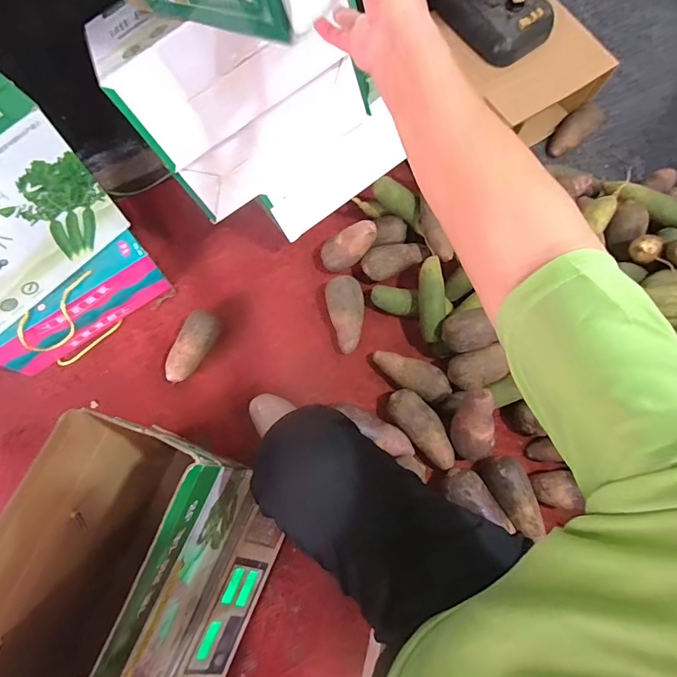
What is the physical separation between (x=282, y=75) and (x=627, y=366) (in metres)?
0.609

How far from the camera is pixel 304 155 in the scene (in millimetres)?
745

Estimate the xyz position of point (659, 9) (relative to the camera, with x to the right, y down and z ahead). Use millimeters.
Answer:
(934, -958, 1194)

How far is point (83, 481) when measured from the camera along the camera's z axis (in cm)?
45.1

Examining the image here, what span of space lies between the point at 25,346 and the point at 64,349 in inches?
3.79

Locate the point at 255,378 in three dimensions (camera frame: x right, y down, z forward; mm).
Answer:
(-175, 85, 844)

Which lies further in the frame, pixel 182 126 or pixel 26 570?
pixel 182 126

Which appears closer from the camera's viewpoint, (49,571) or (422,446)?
(49,571)

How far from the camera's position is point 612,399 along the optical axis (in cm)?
20.8

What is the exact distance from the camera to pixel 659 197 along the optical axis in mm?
826

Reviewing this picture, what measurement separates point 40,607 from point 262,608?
367mm

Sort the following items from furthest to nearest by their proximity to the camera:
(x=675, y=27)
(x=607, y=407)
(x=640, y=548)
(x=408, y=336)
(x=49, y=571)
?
1. (x=675, y=27)
2. (x=408, y=336)
3. (x=49, y=571)
4. (x=607, y=407)
5. (x=640, y=548)

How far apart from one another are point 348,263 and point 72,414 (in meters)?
0.622

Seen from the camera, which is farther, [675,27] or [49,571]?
[675,27]

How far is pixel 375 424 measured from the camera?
0.763 meters

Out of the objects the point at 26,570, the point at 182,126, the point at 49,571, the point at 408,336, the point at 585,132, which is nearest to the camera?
the point at 26,570

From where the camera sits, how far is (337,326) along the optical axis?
85.8cm

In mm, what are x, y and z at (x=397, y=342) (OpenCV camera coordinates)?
(128, 9, 879)

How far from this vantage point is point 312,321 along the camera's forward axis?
0.893 metres

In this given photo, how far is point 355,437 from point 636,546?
0.247 metres

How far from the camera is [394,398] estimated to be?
79.3 cm

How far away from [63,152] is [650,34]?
1548 mm

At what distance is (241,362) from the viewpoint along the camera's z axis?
850mm
